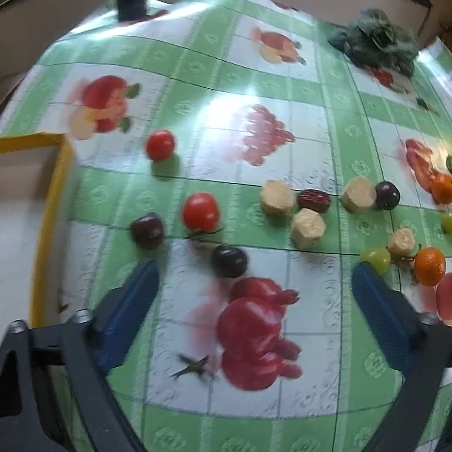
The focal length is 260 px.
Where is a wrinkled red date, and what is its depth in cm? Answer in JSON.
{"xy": [314, 200], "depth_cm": 21.9}
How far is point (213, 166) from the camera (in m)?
0.246
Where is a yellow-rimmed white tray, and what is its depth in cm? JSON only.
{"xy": [63, 182], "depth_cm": 17.4}
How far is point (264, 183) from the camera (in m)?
0.223
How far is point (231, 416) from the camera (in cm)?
13.6
